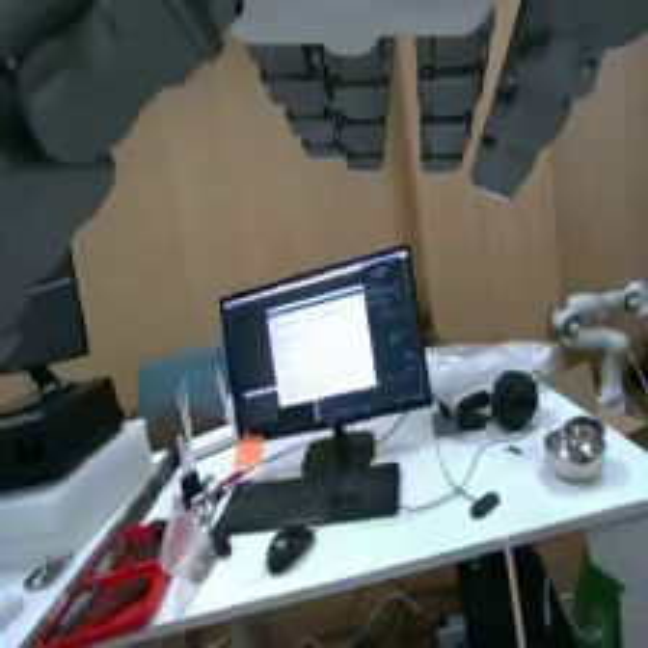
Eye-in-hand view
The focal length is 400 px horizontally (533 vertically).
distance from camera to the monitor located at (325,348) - 108.2 cm
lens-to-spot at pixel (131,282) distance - 276.8 cm
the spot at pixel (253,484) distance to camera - 107.3 cm
